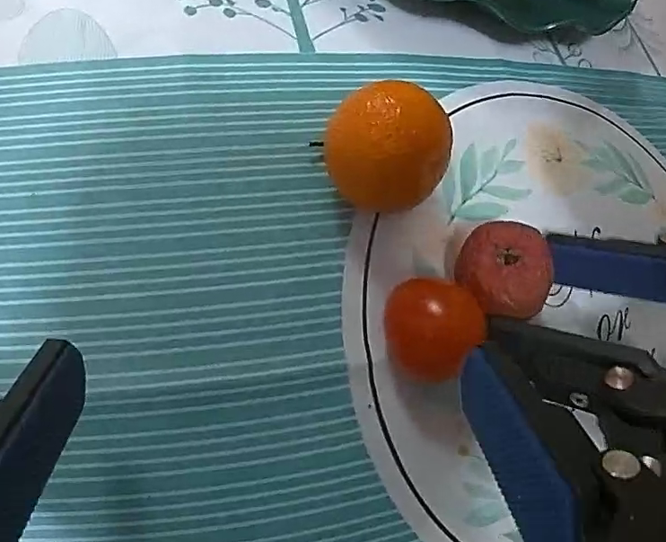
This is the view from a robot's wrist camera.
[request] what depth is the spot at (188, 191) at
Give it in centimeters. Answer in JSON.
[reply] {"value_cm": 15.9}
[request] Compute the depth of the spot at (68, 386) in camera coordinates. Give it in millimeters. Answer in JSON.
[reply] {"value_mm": 97}
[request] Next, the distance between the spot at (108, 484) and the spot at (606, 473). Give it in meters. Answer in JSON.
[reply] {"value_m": 0.116}
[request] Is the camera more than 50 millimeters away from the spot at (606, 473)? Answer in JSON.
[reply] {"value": true}
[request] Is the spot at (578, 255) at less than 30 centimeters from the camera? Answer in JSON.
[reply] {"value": true}
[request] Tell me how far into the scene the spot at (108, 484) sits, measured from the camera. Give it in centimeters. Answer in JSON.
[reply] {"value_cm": 12.8}
